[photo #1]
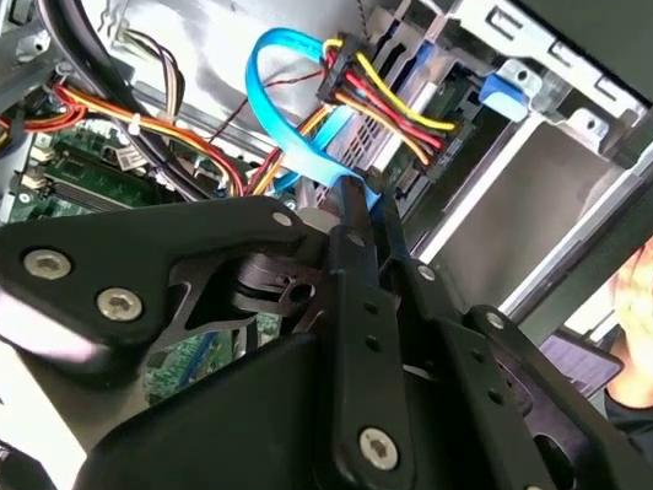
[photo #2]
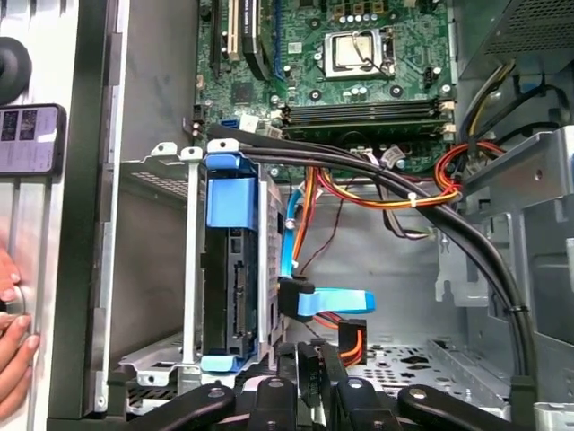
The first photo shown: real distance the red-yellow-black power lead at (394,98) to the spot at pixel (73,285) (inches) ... 5.0
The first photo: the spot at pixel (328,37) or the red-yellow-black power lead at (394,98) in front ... red-yellow-black power lead at (394,98)
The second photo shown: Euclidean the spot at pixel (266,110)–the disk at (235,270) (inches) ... 7.9
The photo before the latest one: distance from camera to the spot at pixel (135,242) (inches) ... 3.3
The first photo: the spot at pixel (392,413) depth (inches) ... 2.8
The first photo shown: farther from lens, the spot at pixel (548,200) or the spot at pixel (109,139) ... spot at pixel (109,139)
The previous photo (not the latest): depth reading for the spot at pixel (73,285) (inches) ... 2.7
